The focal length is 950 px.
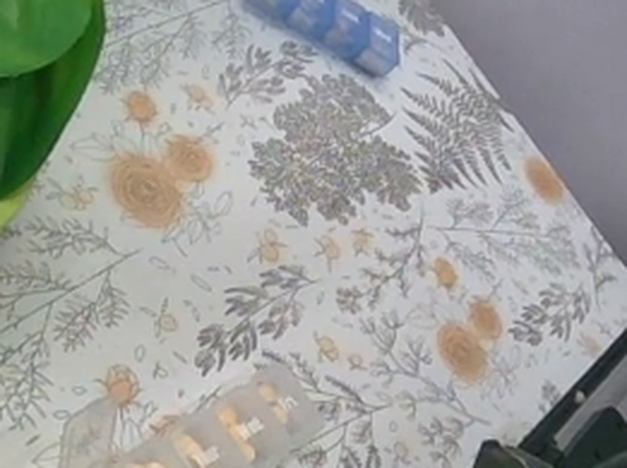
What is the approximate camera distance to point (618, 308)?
720 millimetres

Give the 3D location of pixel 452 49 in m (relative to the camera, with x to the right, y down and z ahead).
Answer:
(0.105, -0.140, 0.765)

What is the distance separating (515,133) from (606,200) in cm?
9.9

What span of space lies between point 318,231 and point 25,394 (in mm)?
223

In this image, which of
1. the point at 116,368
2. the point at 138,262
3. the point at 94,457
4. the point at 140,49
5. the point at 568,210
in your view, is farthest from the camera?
the point at 568,210

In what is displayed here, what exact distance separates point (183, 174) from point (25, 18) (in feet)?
0.646

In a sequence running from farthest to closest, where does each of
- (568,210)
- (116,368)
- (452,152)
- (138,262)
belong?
(568,210) > (452,152) > (138,262) > (116,368)

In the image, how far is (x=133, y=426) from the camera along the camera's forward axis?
0.414m

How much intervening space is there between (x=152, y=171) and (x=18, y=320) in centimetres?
12.8

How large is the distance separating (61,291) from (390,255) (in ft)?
0.751

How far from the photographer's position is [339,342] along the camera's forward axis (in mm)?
522

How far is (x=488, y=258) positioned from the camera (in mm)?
652

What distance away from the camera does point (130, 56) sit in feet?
1.772

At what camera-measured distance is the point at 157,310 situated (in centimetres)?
45.6

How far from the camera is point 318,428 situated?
0.475 m

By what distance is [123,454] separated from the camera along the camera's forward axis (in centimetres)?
40.2

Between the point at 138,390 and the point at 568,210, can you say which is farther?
the point at 568,210

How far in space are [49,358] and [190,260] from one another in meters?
0.106

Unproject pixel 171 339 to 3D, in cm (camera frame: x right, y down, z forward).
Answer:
(-6.9, 5.1, 45.2)

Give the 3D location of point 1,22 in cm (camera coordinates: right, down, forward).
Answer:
(-10.5, -7.1, 31.6)

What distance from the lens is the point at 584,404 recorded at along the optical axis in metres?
0.630

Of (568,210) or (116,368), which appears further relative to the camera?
(568,210)

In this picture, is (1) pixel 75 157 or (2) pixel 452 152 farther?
(2) pixel 452 152
